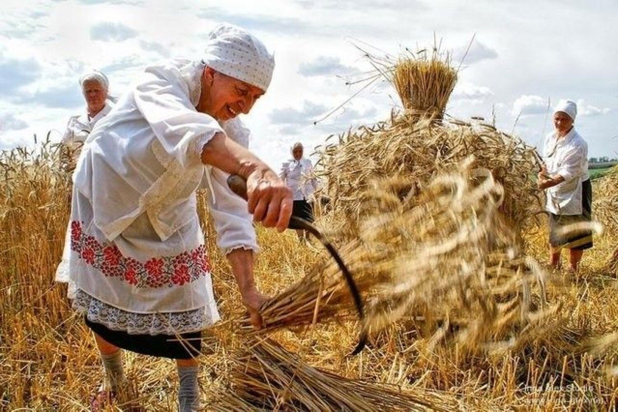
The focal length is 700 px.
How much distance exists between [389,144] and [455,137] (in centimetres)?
33

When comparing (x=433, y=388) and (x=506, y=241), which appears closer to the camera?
(x=506, y=241)

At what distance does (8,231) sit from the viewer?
404 cm

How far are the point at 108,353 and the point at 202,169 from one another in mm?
1062

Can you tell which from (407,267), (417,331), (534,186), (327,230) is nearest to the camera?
(407,267)

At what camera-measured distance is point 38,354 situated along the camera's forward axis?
341cm

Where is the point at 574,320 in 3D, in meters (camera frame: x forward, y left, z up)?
(3.75, -1.42, -0.62)

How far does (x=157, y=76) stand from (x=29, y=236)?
2.30m

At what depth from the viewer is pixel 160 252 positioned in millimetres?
2270

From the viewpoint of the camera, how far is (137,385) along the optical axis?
2961mm

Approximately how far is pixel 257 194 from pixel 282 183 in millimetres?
64

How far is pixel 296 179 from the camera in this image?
8.61 meters

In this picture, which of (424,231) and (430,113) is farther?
(430,113)

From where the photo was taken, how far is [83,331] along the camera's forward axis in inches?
140

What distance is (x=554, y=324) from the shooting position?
6.38ft

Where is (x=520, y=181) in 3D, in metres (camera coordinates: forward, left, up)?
(3.56, -1.08, 0.12)

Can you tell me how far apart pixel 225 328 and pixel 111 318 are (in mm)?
392

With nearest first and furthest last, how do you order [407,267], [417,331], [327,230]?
[407,267] → [327,230] → [417,331]

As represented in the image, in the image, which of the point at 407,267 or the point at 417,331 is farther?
the point at 417,331

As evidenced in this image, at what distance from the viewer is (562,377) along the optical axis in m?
2.71

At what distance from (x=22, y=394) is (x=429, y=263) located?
2.09 metres

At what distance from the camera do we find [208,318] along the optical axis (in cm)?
242

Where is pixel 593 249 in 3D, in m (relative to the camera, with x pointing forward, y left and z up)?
(7.08, -2.87, -0.44)
